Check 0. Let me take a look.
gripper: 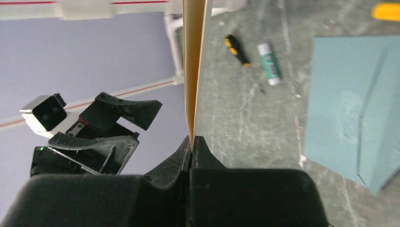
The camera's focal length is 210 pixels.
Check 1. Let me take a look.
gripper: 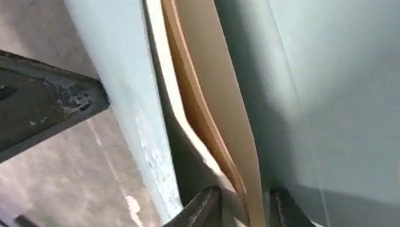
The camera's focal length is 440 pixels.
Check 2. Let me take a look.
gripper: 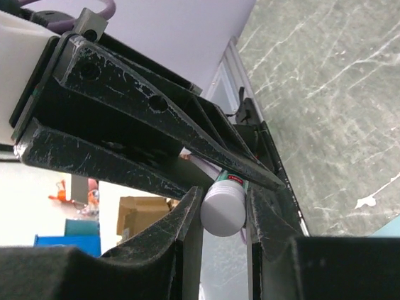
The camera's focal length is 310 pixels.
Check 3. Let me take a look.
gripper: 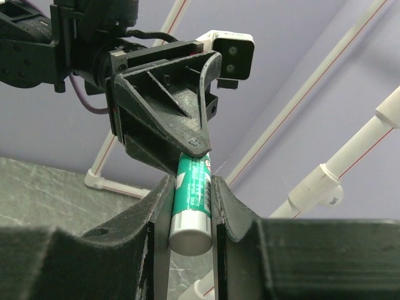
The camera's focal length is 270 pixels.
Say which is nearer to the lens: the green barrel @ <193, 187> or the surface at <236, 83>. The green barrel @ <193, 187>.
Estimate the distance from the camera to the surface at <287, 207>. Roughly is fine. 368 millimeters.
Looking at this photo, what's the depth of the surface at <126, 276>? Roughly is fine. 58 millimeters.
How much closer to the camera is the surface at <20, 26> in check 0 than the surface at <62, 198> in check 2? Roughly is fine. 2617 millimeters.
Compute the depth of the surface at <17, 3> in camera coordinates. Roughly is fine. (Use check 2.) 204 millimeters.
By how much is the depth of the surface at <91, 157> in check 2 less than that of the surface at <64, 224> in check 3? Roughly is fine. 466 millimeters.
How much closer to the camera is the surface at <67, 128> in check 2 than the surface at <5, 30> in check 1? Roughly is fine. 102 millimeters.
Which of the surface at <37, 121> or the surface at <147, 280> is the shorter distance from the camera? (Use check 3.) The surface at <147, 280>.
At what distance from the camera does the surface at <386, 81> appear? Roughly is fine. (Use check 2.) 353 millimeters.
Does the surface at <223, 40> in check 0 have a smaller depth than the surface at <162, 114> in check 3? No.
